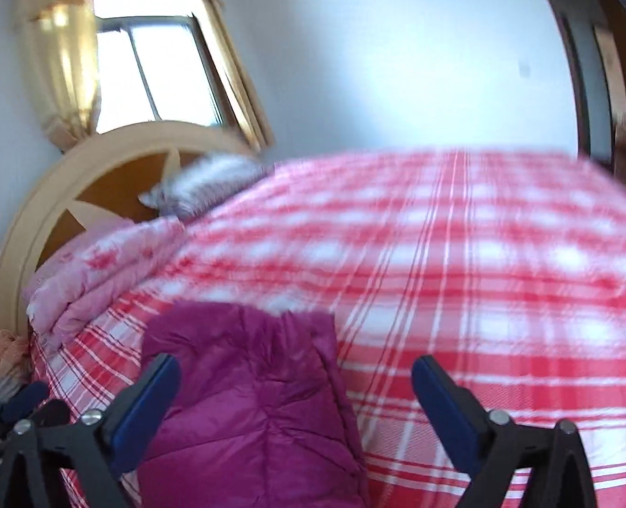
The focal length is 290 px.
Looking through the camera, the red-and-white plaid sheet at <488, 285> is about 0.358 meters away.
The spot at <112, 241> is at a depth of 0.687 meters.
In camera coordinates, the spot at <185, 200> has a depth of 1.086 meters.
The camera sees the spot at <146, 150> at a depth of 1.155 meters.
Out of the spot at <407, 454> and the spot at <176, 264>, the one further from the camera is the spot at <176, 264>.
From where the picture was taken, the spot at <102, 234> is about 0.894 meters away.
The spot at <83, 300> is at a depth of 0.559 meters.
